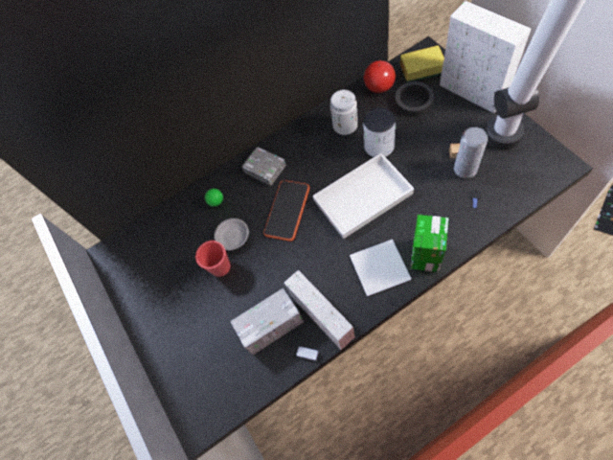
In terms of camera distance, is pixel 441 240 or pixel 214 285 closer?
pixel 441 240

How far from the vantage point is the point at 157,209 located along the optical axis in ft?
4.05

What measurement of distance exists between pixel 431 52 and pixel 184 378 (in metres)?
1.03

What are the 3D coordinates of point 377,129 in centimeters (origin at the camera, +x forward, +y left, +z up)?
(111.7, -16.5, 23.2)

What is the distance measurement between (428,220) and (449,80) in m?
0.47

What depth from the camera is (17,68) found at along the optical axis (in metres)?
0.98

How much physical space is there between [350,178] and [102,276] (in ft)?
2.13

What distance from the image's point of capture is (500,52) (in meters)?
1.07

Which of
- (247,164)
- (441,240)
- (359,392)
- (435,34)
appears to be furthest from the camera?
(435,34)

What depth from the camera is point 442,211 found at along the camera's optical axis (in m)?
1.13

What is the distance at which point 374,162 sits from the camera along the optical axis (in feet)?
3.93

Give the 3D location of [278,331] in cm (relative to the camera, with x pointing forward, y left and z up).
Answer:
(100.7, 5.9, -21.1)

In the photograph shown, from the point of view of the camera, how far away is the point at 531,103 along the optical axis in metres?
1.05

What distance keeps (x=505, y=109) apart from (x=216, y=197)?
69.4 centimetres

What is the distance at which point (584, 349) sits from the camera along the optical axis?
0.74m

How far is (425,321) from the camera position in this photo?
177.5 cm

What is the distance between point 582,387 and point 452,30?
1.25 meters

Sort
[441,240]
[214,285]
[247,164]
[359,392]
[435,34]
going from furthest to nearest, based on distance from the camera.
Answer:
1. [435,34]
2. [359,392]
3. [247,164]
4. [214,285]
5. [441,240]

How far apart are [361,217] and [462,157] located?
264 millimetres

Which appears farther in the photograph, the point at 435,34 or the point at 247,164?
the point at 435,34

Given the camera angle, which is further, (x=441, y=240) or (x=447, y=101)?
(x=447, y=101)

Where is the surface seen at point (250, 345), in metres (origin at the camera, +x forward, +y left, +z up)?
(0.982, 0.114, -0.235)

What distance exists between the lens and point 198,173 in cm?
154.1
